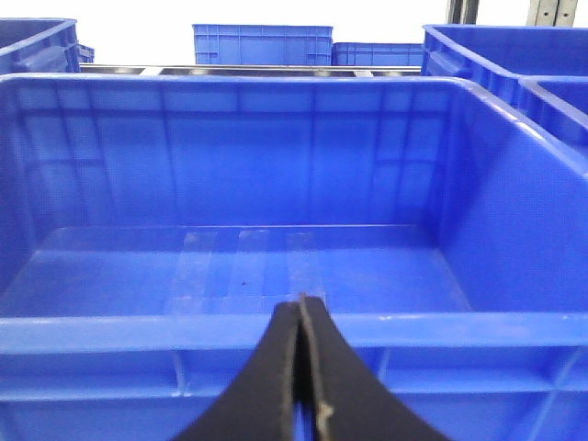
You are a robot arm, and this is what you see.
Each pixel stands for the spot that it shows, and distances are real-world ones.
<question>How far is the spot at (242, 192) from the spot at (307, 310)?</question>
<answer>13.8 in</answer>
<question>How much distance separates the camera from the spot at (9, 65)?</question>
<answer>18.9 in</answer>
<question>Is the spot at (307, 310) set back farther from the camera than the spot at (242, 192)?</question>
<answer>No</answer>
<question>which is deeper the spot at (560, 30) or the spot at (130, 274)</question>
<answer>The spot at (560, 30)</answer>
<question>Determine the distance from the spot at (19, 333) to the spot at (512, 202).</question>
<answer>11.7 in</answer>
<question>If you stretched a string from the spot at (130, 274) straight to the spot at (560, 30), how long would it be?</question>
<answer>26.7 in</answer>
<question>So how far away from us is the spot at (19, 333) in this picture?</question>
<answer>5.6 in</answer>
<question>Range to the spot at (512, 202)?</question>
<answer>12.5 in</answer>
